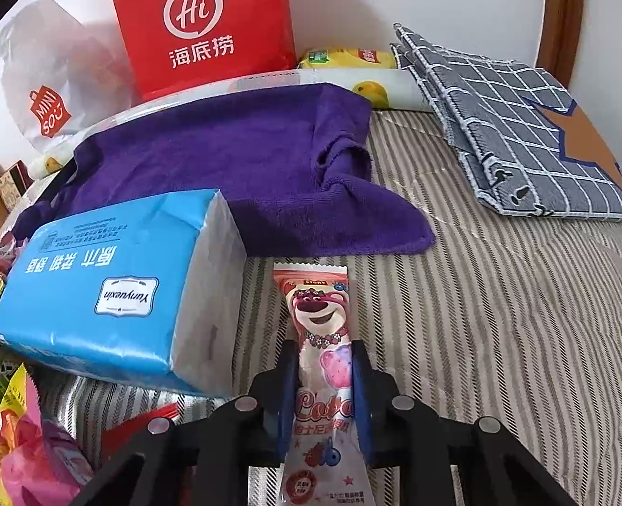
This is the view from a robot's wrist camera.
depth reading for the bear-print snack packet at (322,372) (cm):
9.6
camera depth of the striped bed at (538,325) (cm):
12.2
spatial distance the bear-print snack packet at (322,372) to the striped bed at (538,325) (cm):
12.8
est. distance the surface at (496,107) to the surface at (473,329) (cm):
25.2
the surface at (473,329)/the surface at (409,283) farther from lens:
surface at (409,283)
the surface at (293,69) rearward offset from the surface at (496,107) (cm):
9.1
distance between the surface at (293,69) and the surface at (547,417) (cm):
42.4
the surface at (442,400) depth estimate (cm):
10.7
